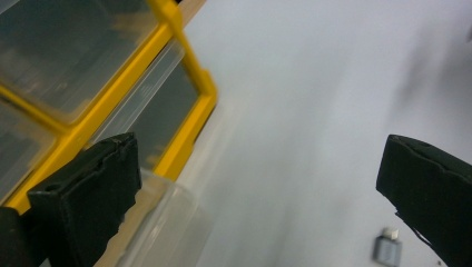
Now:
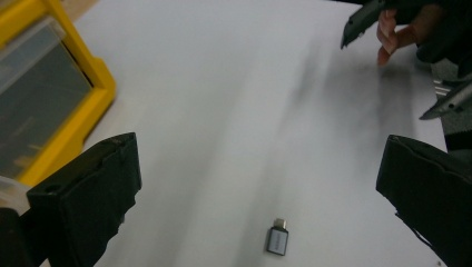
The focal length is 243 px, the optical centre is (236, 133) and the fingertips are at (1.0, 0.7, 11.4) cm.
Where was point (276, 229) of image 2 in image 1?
[385, 239]
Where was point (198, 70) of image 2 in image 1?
[291, 72]
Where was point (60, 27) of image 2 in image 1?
[181, 47]
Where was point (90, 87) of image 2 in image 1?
[197, 95]
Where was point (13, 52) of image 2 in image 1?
[152, 74]
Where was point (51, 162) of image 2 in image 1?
[173, 161]
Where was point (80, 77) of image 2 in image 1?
[190, 87]
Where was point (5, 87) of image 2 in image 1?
[147, 102]
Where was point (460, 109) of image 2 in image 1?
out of view
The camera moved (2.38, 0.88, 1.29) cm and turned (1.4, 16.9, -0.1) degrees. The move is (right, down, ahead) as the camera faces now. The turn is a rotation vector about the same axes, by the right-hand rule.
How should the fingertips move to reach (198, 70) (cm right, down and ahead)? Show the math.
In image 1: (291, 72)
Lens distortion: small
With the camera's turn undone = (291, 72) rotated by (-1.4, -16.9, 0.1) degrees = (218, 80)
Shift in x = 218 − 198 = 20 px
Pixels from centre = 218 − 236 = -18 px
Depth = (focal length × move right − pixels from centre × move ahead) / shift = (243 × 2.38 − (-18) × 1.29) / 20 = (578.34 − (-23.22)) / 20 = 601.56 / 20 = 30.1 cm
Right of the camera = (x − centre x) × depth / focal length = (198 − 236) × 30.1 / 243 = -4.7 cm
Down from the camera = (y − centre y) × depth / focal length = (70 − 133) × 30.1 / 243 = -7.8 cm
From the fingertips = (right, down, depth) − fingertips = (-4.7, -7.8, 30.1) − (1.0, 0.7, 11.4) = (-5.7, -8.5, 18.7) cm
Would the fingertips close on that exact spot? no
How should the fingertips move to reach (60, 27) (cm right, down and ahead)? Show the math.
In image 1: (181, 47)
Lens distortion: small
With the camera's turn undone = (181, 47) rotated by (-1.4, -16.9, 0.1) degrees = (99, 44)
Shift in x = 99 − 60 = 39 px
Pixels from centre = 99 − 236 = -137 px
Depth = (focal length × move right − pixels from centre × move ahead) / shift = (243 × 2.38 − (-137) × 1.29) / 39 = (578.34 − (-176.73)) / 39 = 755.07 / 39 = 19.4 cm
Right of the camera ≈ -14.2 cm
Down from the camera ≈ -8.6 cm
From the fingertips = (right, down, depth) − fingertips = (-14.2, -8.6, 19.4) − (1.0, 0.7, 11.4) = (-15.2, -9.3, 8.0) cm
Would the fingertips close on that exact spot? no
